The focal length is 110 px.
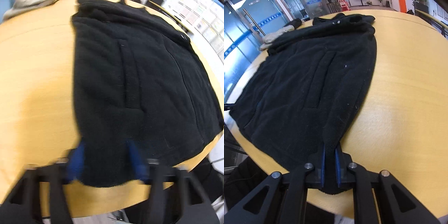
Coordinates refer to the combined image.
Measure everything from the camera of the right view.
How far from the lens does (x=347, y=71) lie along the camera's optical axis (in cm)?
18.7

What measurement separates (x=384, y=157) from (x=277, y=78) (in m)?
0.290

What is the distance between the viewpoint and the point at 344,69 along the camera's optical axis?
192mm

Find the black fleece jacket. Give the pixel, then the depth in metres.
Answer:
[307,83], 0.195 metres

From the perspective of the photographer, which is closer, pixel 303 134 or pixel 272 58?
pixel 303 134

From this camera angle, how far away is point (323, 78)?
0.192 meters

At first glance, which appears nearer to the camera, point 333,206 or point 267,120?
point 333,206

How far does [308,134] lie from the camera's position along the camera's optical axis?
0.151 metres

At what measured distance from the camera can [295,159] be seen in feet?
0.457

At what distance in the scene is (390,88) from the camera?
0.537 feet

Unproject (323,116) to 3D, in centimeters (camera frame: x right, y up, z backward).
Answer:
(-1.9, -0.7, -15.7)

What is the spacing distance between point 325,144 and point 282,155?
0.086 metres

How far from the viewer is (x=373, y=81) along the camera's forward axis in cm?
17.7

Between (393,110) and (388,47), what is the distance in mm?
193

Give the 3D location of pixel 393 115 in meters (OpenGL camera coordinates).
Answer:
(0.084, -0.004, -0.142)

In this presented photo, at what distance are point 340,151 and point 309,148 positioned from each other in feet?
0.193

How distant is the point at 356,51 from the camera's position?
212 millimetres

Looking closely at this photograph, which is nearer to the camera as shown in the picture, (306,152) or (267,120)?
(306,152)
